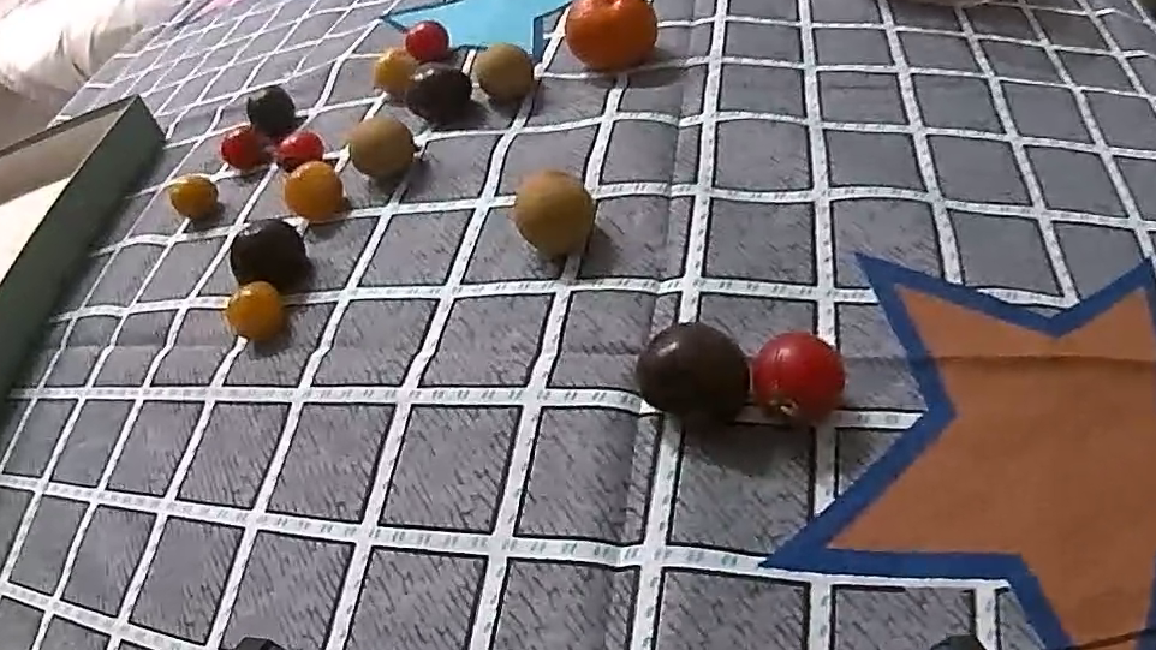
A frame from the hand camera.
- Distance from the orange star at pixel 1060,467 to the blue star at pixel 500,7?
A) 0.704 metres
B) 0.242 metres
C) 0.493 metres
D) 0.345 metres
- D) 0.345 metres
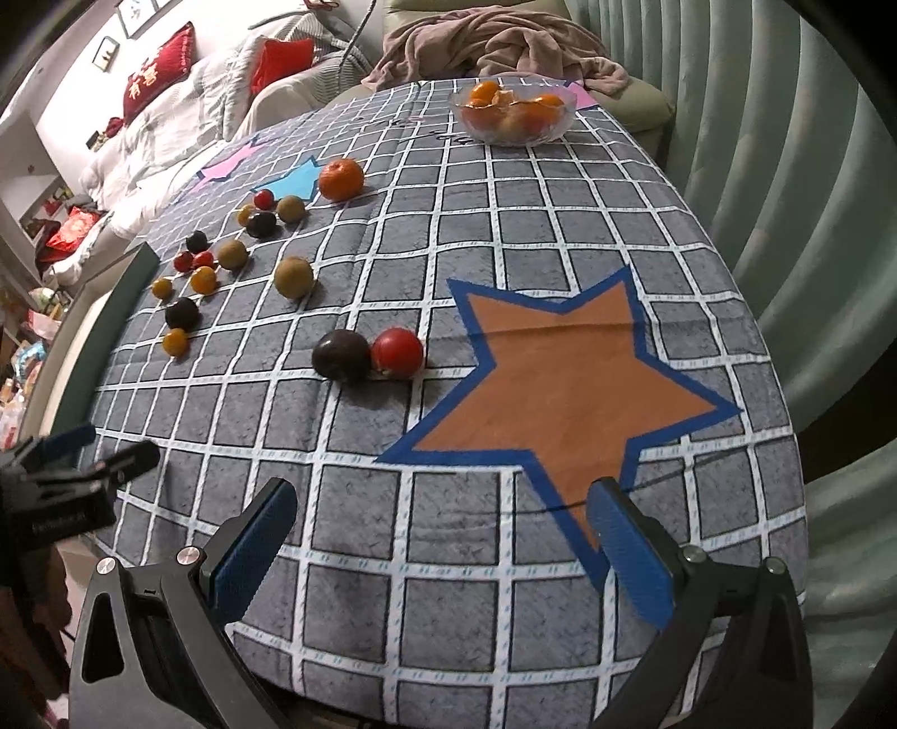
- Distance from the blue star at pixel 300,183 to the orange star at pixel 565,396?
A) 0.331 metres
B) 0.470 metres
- A) 0.331 metres
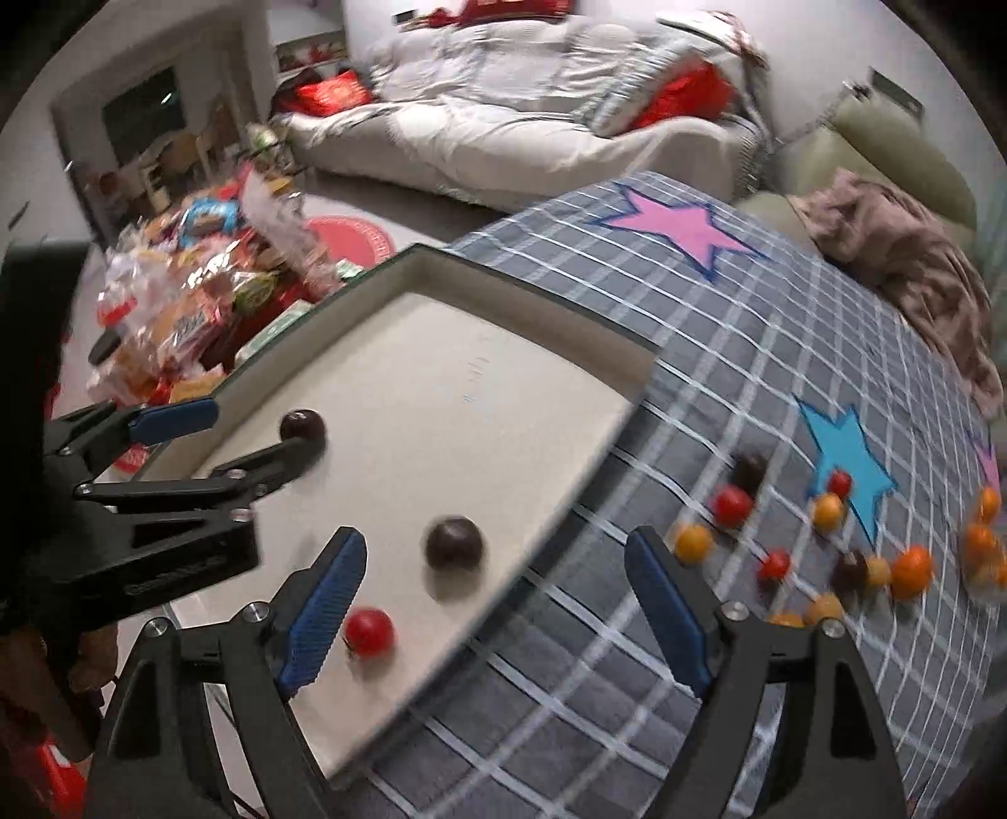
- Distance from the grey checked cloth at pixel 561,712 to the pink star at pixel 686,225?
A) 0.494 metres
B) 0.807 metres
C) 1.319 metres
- A) 0.494 metres
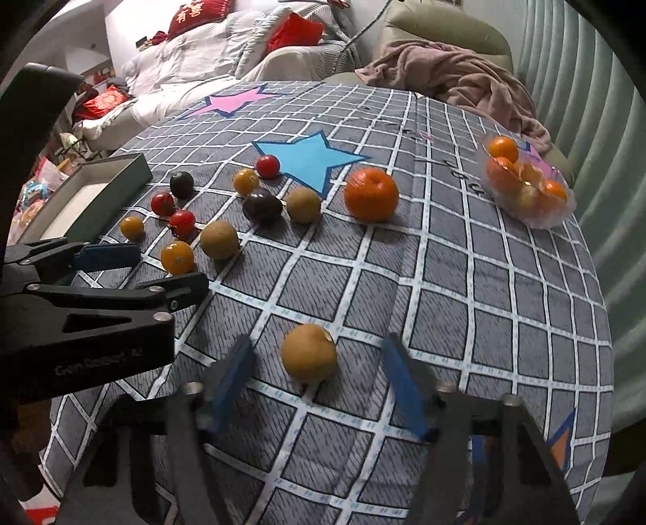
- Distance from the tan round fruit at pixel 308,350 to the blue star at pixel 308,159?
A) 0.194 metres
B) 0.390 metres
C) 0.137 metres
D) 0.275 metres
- A) 0.194 metres
